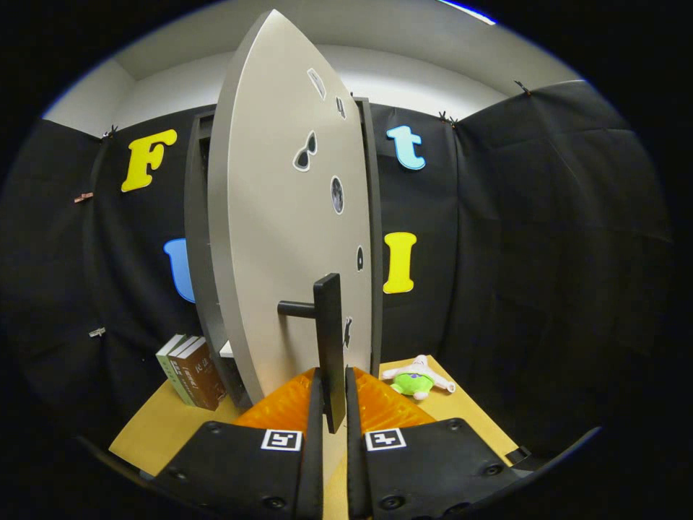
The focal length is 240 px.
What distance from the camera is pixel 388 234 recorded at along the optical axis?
102.4 cm

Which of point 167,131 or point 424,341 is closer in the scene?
point 167,131

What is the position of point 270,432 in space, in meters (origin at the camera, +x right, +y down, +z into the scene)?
(-0.026, 0.069, 0.058)

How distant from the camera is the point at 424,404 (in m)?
0.607

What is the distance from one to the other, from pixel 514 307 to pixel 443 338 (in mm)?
535

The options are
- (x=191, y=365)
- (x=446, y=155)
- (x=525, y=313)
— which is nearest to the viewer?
(x=191, y=365)

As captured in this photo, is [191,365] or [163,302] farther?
[163,302]

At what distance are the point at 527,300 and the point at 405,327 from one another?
2.088 ft

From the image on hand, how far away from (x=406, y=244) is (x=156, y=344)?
1285 millimetres

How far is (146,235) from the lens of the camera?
687mm

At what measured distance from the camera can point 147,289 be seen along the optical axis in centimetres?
71.6

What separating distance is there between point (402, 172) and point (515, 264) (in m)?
0.665

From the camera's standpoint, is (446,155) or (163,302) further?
(446,155)

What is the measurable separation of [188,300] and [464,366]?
1.445 m

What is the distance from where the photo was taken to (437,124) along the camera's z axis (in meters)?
0.979

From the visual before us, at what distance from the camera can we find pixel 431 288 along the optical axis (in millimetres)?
1137

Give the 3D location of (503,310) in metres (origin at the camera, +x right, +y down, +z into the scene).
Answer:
(0.701, 0.249, 0.863)

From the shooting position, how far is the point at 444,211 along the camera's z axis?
106.8 centimetres

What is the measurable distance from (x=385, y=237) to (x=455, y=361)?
3.067 ft

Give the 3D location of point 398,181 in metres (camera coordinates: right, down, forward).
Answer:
(0.232, -0.401, 0.988)

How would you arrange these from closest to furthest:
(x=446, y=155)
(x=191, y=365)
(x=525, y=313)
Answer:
(x=191, y=365)
(x=525, y=313)
(x=446, y=155)

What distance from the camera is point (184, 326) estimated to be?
2.533 ft

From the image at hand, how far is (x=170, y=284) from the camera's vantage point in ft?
2.434
